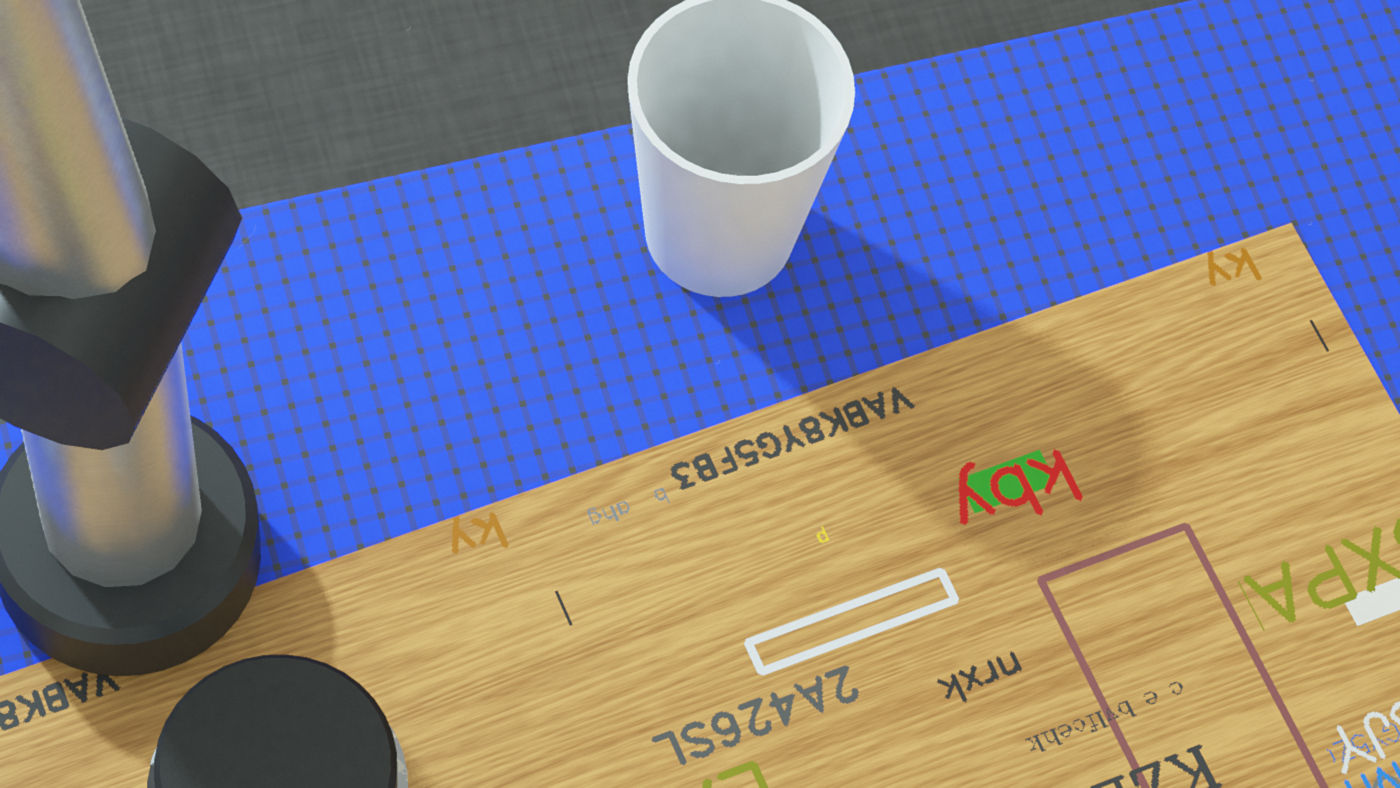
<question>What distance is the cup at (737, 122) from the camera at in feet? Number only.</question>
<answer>4.3</answer>
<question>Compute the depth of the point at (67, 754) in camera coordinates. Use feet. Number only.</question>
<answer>4.0</answer>
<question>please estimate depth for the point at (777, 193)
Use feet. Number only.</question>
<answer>4.0</answer>
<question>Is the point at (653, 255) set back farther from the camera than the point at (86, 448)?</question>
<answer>yes</answer>
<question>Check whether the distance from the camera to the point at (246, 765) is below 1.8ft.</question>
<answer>no</answer>
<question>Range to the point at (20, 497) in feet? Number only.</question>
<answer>4.0</answer>
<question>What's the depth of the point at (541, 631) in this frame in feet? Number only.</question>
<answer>4.1</answer>
